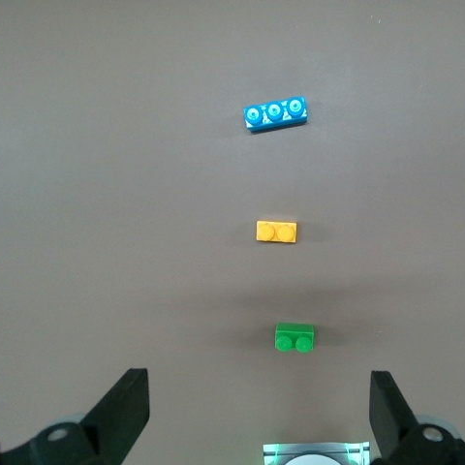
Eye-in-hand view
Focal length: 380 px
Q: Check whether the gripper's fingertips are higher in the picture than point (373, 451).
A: yes
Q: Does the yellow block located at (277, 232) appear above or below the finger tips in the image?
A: above
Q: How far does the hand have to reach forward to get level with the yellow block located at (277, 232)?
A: 17.1 inches
